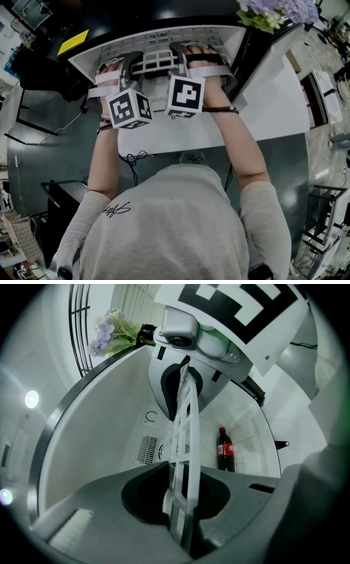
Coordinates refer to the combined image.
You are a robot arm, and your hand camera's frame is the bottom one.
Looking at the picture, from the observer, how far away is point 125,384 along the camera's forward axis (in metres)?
0.126

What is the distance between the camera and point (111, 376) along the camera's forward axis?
86mm

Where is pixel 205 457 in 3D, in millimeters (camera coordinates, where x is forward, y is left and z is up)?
(295, -119, -133)

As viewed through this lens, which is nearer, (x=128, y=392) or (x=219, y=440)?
(x=128, y=392)

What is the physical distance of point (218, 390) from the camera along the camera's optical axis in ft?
0.285

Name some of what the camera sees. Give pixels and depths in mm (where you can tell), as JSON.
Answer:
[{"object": "shelf", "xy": [184, 442]}, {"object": "cola bottle", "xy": [224, 449], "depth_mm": 279}]

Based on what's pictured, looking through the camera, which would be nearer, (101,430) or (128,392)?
(101,430)

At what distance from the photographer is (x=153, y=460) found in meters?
0.234

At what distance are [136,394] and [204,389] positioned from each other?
170 millimetres

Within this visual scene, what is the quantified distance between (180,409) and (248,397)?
0.284 meters

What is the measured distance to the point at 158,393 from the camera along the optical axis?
111mm

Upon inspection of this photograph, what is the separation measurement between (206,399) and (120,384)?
13.3 cm

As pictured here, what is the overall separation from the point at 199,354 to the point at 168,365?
3.6 centimetres

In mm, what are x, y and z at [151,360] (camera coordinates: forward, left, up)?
(82, 28, 73)

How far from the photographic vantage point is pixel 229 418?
0.327 meters

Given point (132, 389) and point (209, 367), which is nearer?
point (209, 367)

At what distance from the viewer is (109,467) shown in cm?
13.4

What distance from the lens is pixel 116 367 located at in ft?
0.287
